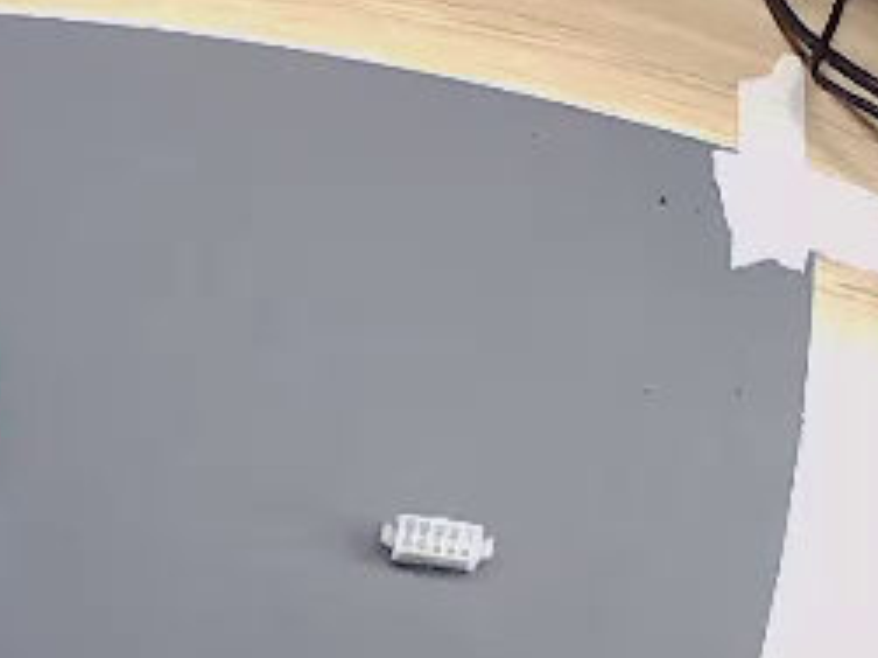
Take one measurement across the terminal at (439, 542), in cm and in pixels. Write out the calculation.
True size ≈ 3.1 cm
Edge pixels: (378, 535), (489, 549)
Size in the image = √((489 − 378)² + (549 − 535)²) = 112 px
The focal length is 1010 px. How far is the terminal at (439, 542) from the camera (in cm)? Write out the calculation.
Distance from the camera = focal length × true size / size in the image = 1010 × 3.1 / 112 = 28.0 cm
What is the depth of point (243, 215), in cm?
31.8
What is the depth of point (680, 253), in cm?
30.5
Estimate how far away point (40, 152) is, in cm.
33.1
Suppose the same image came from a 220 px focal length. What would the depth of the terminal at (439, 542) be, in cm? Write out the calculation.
Distance from the camera = focal length × true size / size in the image = 220 × 3.1 / 112 = 6.1 cm
